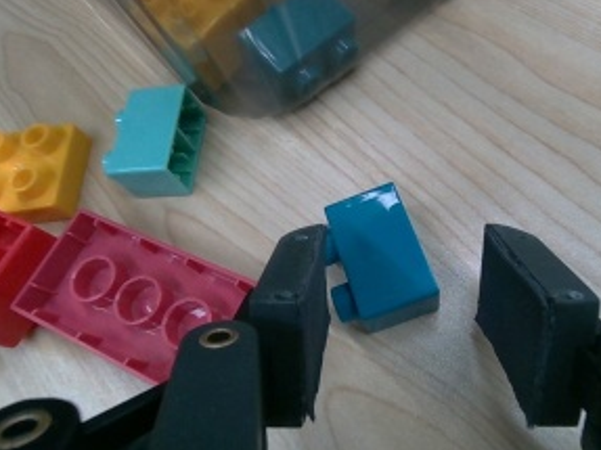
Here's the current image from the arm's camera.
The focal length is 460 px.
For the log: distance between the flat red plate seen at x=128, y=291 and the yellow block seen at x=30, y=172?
Somewhere around 58 millimetres.

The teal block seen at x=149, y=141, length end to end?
I make the teal block seen at x=149, y=141 about 35 millimetres.

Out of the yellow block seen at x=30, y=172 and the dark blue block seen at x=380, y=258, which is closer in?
The dark blue block.

